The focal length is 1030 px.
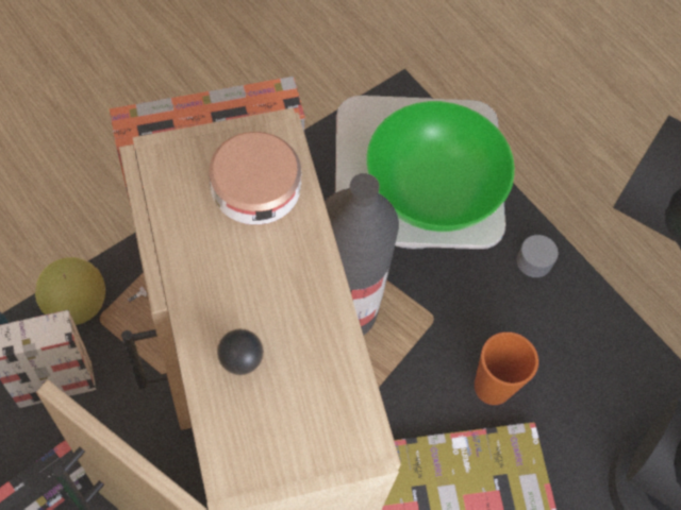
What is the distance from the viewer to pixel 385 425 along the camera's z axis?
0.87 metres

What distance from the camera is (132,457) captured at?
0.85 metres

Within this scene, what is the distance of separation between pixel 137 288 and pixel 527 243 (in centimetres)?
50.4

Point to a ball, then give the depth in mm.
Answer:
(239,352), 853 mm

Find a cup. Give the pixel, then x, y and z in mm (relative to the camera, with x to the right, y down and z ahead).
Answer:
[505,366], at (202, 136, 1262)

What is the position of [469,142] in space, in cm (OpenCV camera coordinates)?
(16.4, -14.2, 130.7)

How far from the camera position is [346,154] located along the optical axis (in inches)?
51.76

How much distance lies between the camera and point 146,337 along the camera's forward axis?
3.326 ft

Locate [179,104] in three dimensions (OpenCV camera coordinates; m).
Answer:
(-0.172, -0.161, 1.089)

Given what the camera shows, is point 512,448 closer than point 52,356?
No

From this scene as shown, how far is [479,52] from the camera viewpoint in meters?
2.38

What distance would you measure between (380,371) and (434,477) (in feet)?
0.51

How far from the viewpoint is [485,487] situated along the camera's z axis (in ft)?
3.89

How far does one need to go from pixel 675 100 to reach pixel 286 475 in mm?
1785

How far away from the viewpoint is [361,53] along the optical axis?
2.35 meters

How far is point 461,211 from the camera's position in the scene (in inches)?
50.41

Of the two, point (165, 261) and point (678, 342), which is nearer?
point (165, 261)

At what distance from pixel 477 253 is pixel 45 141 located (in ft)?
3.92

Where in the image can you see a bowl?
[441,165]

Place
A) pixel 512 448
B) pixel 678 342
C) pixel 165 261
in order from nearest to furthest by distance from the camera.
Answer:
1. pixel 165 261
2. pixel 512 448
3. pixel 678 342

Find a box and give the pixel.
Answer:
(39, 356)
